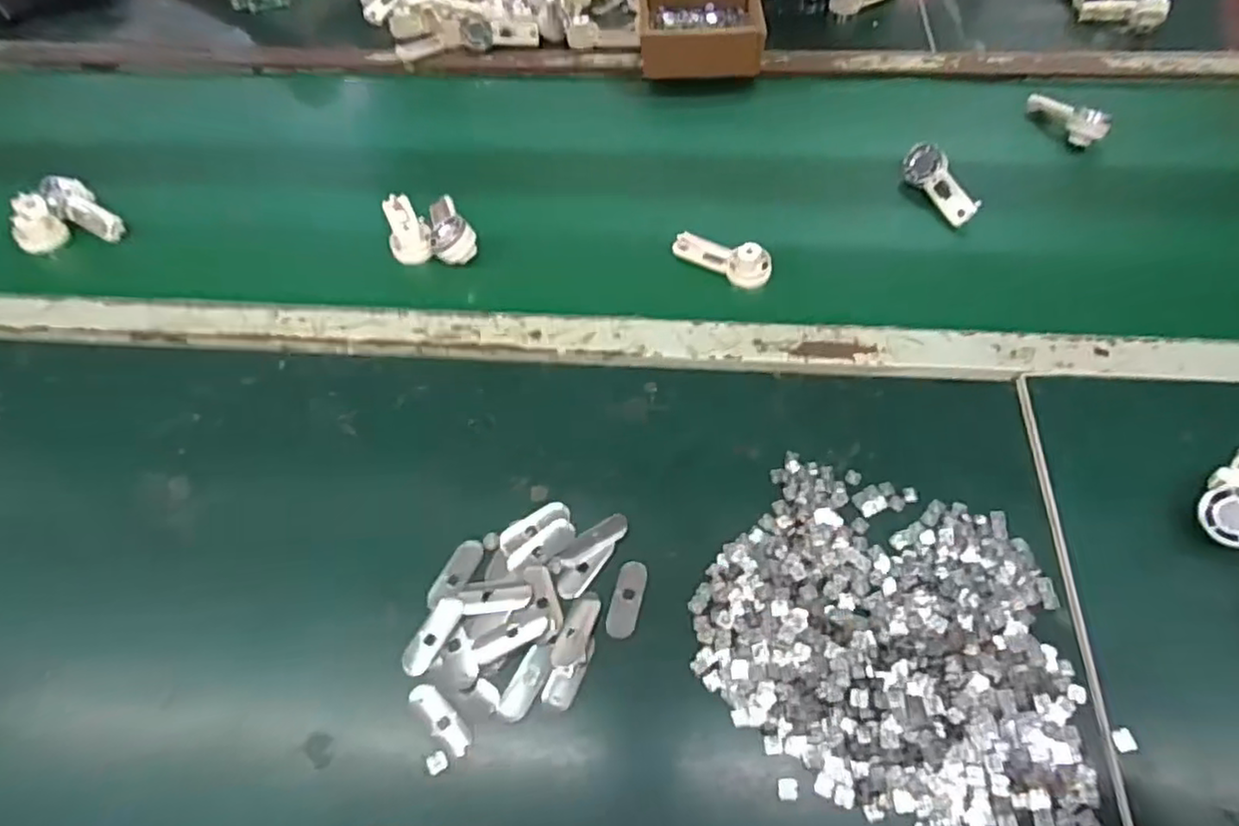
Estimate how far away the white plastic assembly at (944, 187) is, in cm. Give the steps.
Endpoints: (907, 152), (972, 218)
True size ≈ 9.1 cm
Apparent size = √((972 - 907)² + (218 - 152)²) = 93 px
Focal length ≈ 680 px
Depth = focal length · true size / apparent size = 680 · 9.1 / 93 = 66.5 cm
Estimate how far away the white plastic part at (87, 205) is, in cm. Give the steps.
Endpoints: (45, 177), (118, 243)
True size ≈ 9.7 cm
Apparent size = √((118 - 45)² + (243 - 177)²) = 98 px
Depth = focal length · true size / apparent size = 680 · 9.7 / 98 = 67.3 cm
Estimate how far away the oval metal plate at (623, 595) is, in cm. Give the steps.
Endpoints: (635, 561), (616, 639)
True size ≈ 5.3 cm
Apparent size = √((635 - 616)² + (639 - 561)²) = 80 px
Depth = focal length · true size / apparent size = 680 · 5.3 / 80 = 45.0 cm
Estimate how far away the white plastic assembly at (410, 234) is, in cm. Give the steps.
Endpoints: (400, 194), (415, 265)
True size ≈ 6.9 cm
Apparent size = √((415 - 400)² + (265 - 194)²) = 73 px
Depth = focal length · true size / apparent size = 680 · 6.9 / 73 = 64.3 cm
